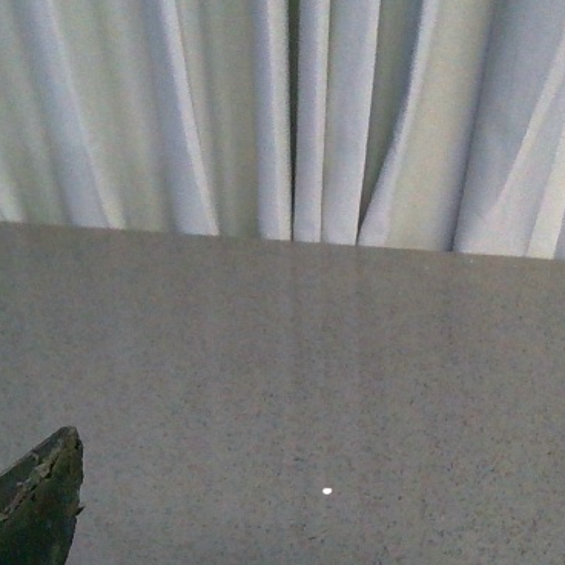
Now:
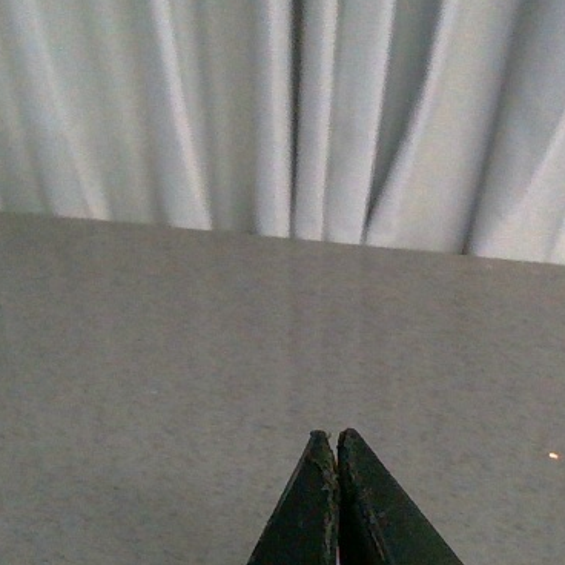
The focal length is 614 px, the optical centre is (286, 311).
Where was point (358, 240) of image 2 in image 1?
[353, 241]
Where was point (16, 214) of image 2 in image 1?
[39, 224]
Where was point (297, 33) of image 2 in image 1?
[293, 54]
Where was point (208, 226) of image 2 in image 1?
[215, 232]
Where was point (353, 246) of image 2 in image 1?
[349, 246]
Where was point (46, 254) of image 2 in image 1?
[68, 258]
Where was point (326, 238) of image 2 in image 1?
[324, 240]
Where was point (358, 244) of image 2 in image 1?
[353, 245]
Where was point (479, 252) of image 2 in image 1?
[463, 249]
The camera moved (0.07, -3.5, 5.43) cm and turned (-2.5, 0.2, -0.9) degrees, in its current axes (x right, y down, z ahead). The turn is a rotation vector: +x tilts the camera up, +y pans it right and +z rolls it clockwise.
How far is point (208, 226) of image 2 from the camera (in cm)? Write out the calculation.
Same point in image 1: (215, 232)
Lens distortion: small
Without the rotation = (215, 232) rotated by (2.5, -0.2, 0.9) degrees = (214, 203)
Shift in y = 203 - 226 = -23 px
Pixels from centre = 203 - 311 = -108 px
Depth = (focal length * move down - pixels from centre * move ahead) / shift = (614 * (-3.5) - (-108) * 5.43) / (-23) = (-2149 - (-586.44)) / (-23) = -1562.56 / (-23) = 67.9 cm
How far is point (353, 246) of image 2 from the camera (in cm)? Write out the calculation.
Same point in image 1: (349, 246)
Lens distortion: small
Without the rotation = (349, 246) rotated by (2.5, -0.2, 0.9) degrees = (348, 220)
Shift in y = 220 - 246 = -26 px
Pixels from centre = 220 - 311 = -91 px
Depth = (focal length * move down - pixels from centre * move ahead) / shift = (614 * (-3.5) - (-91) * 5.43) / (-26) = (-2149 - (-494.13)) / (-26) = -1654.87 / (-26) = 63.6 cm
